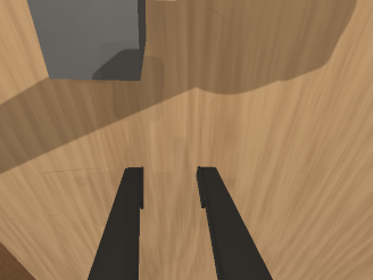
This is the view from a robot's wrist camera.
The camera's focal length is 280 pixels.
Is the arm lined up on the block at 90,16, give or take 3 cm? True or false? false
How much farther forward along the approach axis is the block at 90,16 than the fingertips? 0.033 m
